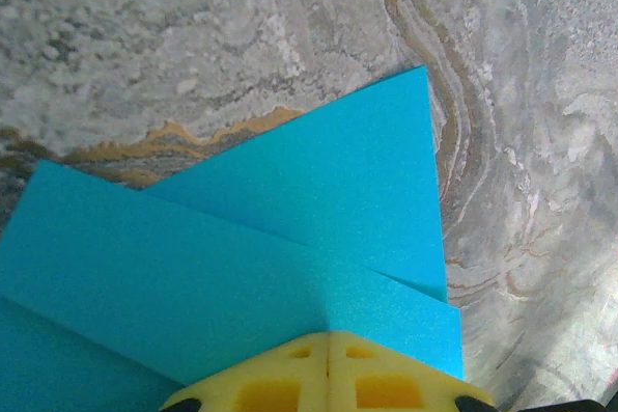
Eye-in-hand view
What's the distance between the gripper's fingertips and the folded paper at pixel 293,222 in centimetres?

3.7

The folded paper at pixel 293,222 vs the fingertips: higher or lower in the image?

higher

